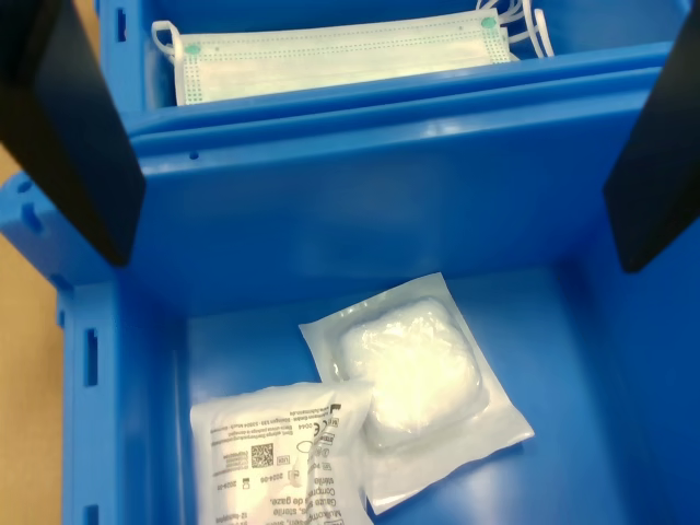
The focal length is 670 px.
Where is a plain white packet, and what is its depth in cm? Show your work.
Location: (443, 412)
Edges: (368, 299), (453, 470)
Span in pixels = sqrt((453 - 368)**2 + (470 - 299)**2) = 191 px
Physical span ~ 8.2 cm
Distance from the camera = focal length * physical span / span in pixels = 670 * 8.2 / 191 = 28.8 cm
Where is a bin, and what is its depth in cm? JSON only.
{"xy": [276, 223], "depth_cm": 24.7}
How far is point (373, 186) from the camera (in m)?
0.24
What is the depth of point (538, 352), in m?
0.31
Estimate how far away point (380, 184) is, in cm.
23.6
